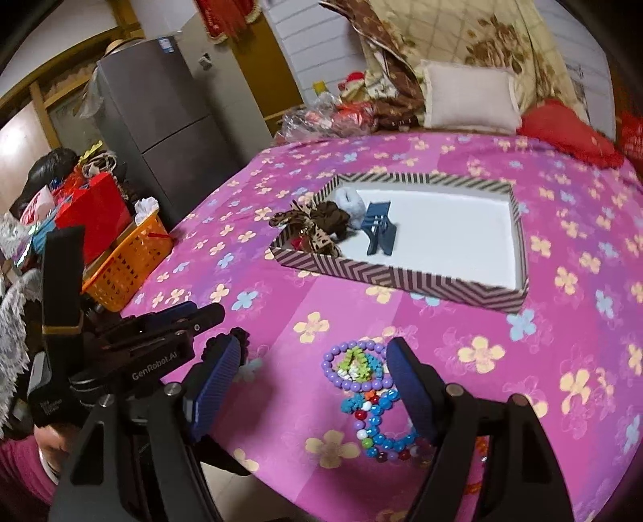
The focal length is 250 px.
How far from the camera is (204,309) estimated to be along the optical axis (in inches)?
7.53

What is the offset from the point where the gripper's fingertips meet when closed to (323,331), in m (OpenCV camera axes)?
(0.014, 0.025, 0.135)

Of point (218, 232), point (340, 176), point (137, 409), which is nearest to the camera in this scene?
point (137, 409)

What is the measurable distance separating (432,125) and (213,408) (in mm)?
1031

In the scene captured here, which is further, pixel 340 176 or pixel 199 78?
pixel 199 78

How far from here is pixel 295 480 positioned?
156 millimetres

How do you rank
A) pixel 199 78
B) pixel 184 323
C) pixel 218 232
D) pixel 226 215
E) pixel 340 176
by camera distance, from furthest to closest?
pixel 199 78 → pixel 226 215 → pixel 218 232 → pixel 340 176 → pixel 184 323

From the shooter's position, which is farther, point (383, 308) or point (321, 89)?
point (321, 89)

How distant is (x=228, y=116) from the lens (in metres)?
1.483

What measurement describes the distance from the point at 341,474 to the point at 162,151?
148.1 centimetres

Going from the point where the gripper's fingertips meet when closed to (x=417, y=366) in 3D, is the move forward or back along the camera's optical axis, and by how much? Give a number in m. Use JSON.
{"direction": "back", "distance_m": 0.041}

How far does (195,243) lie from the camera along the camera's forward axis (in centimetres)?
56.5

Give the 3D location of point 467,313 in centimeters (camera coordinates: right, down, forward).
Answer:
(16.0, 4.0, 21.2)

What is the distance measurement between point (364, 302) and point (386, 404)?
12.5 centimetres

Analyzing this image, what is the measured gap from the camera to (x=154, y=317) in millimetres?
189

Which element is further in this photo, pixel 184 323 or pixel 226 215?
pixel 226 215

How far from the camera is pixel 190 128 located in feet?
3.763

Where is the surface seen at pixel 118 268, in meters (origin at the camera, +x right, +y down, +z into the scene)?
(-0.469, -0.017, 0.470)

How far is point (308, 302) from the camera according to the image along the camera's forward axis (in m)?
0.303

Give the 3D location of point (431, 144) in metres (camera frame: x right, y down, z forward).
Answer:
(0.321, -0.345, 0.529)

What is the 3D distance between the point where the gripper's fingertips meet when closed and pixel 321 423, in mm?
115

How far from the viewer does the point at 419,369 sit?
0.086 metres

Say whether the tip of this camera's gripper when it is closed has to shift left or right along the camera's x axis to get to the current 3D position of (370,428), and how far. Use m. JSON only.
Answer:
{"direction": "right", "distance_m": 0.048}

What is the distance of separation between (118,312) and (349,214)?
606 millimetres

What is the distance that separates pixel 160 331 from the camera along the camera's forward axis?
0.465 feet

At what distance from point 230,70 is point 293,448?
192.4 centimetres

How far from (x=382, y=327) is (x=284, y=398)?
0.403 feet
